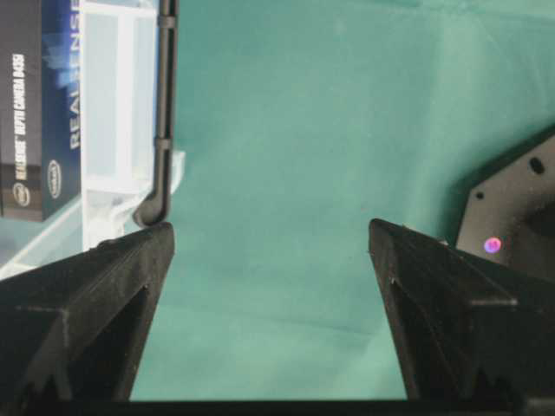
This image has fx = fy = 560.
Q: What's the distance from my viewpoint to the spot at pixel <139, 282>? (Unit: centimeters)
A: 13.4 cm
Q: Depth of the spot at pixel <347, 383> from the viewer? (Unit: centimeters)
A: 44.8 cm
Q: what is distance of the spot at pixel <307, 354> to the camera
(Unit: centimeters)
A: 44.1 cm
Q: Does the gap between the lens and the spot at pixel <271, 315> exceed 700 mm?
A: no
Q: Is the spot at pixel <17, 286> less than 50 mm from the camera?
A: no
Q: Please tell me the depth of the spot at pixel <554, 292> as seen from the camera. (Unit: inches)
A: 3.9 in
